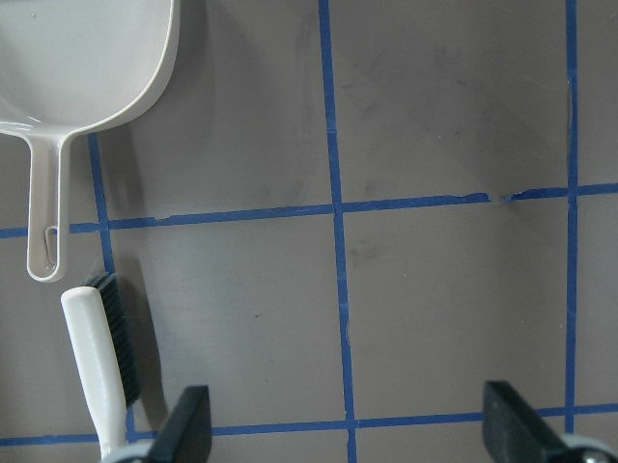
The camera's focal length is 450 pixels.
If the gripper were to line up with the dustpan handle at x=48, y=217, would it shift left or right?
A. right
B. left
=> B. left
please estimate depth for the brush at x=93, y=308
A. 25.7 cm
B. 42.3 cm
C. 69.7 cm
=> B. 42.3 cm
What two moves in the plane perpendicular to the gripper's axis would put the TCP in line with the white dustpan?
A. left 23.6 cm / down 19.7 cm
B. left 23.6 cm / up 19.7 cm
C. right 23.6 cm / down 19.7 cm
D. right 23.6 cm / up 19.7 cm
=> B. left 23.6 cm / up 19.7 cm
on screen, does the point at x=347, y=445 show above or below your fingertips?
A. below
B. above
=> A. below
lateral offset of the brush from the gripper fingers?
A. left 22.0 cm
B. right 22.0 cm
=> A. left 22.0 cm
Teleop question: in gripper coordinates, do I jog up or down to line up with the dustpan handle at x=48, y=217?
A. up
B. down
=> A. up
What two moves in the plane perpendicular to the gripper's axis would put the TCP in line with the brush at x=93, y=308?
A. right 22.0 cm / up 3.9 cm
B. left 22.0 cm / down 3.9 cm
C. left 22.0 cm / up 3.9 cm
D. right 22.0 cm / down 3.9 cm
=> B. left 22.0 cm / down 3.9 cm
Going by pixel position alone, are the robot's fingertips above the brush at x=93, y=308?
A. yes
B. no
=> B. no
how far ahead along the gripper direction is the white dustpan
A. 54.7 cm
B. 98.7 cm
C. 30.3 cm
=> C. 30.3 cm
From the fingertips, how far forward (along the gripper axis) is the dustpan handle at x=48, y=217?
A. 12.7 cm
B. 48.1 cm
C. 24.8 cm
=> C. 24.8 cm
